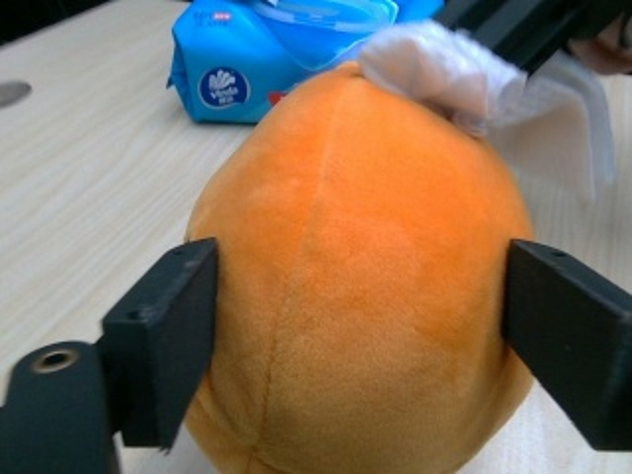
**Question:** How much distance separates the camera from the plush @ column 360, row 257?
(A) 43 mm
(B) 80 mm
**Answer:** (B)

**Question:** Is the wipe @ column 457, row 68 in front of the spot at pixel column 332, row 415, as seen from the camera?
(A) No
(B) Yes
**Answer:** (A)

**Question:** How much distance separates the camera from the spot at pixel column 164, row 157?
(A) 419 mm
(B) 209 mm
(C) 593 mm
(D) 296 mm
**Answer:** (D)

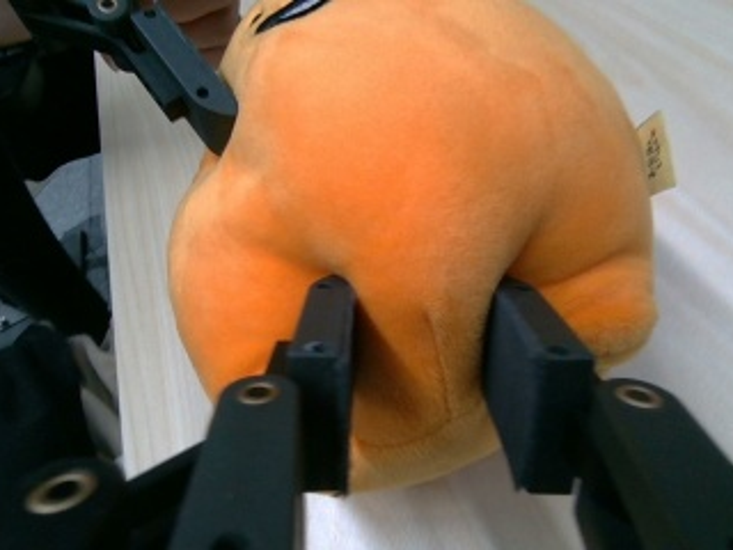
**Question:** How much distance separates the camera from the spot at pixel column 434, row 376?
(A) 53 mm
(B) 90 mm
**Answer:** (B)

**Question:** Is the spot at pixel column 131, row 214 in front of the spot at pixel column 402, row 305, as seen from the camera?
(A) Yes
(B) No
**Answer:** (B)

**Question:** How much distance separates the camera from the spot at pixel column 383, row 24?
(A) 182 mm
(B) 105 mm
**Answer:** (B)

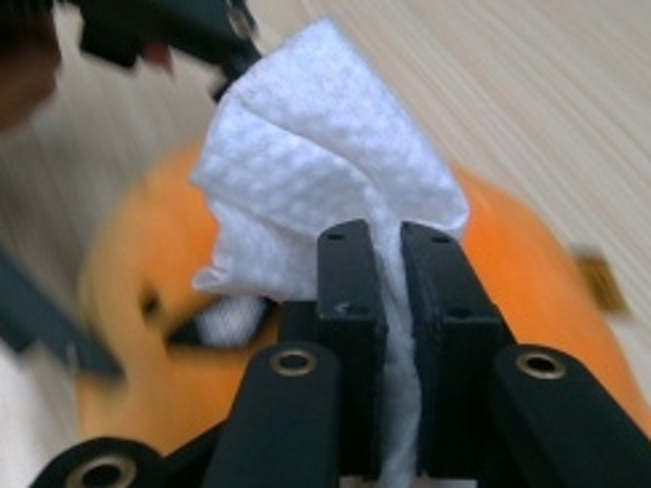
**Question:** How much distance separates the camera from the spot at pixel column 100, row 206?
(A) 228 mm
(B) 422 mm
**Answer:** (A)

**Question:** Is the spot at pixel column 9, row 214 in front of the white wipe @ column 326, row 158, as seen from the camera?
(A) No
(B) Yes
**Answer:** (A)

**Question:** How much distance separates the camera from the spot at pixel column 249, row 337?
(A) 352 mm
(B) 109 mm
(C) 61 mm
(D) 196 mm
**Answer:** (B)

